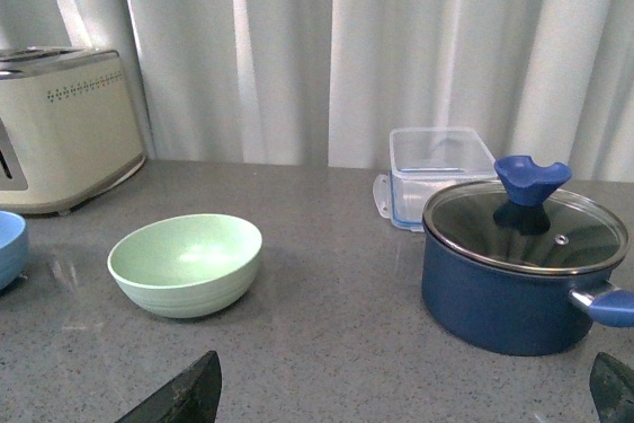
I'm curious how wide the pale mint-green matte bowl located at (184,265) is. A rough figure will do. 12 centimetres.
